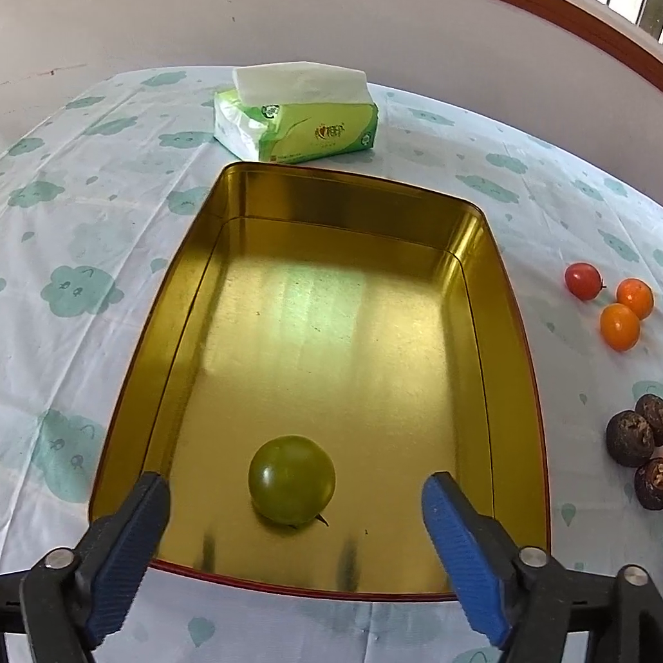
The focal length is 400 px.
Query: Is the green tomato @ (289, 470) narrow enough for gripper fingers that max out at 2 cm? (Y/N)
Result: N
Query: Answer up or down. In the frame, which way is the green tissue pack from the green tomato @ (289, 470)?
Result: up
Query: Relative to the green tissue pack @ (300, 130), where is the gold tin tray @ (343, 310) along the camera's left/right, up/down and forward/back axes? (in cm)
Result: right 2, down 17, back 6
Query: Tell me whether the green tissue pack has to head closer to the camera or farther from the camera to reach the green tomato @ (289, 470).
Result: closer
